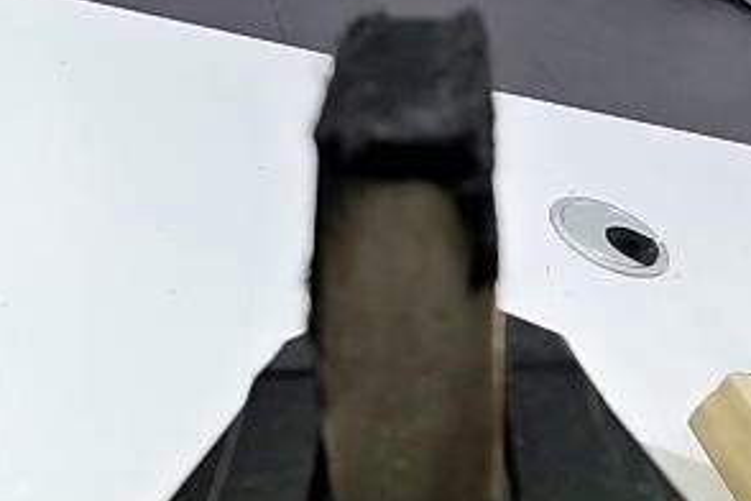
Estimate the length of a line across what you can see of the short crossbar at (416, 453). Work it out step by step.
Real size ≈ 1.4 cm
Edges: (325, 453), (501, 453)
Size in pixels = 501 - 325 = 176 px
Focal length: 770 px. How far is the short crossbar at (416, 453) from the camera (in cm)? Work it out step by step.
Depth = focal length · real size / size in pixels = 770 · 1.4 / 176 = 6.1 cm
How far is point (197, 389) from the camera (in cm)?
21.5
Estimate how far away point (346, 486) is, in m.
0.061
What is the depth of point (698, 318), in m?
0.337
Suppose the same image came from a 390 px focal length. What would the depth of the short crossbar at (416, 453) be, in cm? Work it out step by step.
Depth = focal length · real size / size in pixels = 390 · 1.4 / 176 = 3.1 cm
